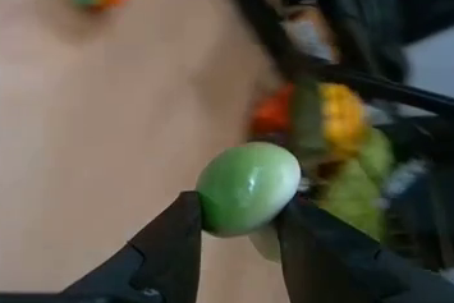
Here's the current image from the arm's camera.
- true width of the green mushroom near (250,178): 1.0 inches
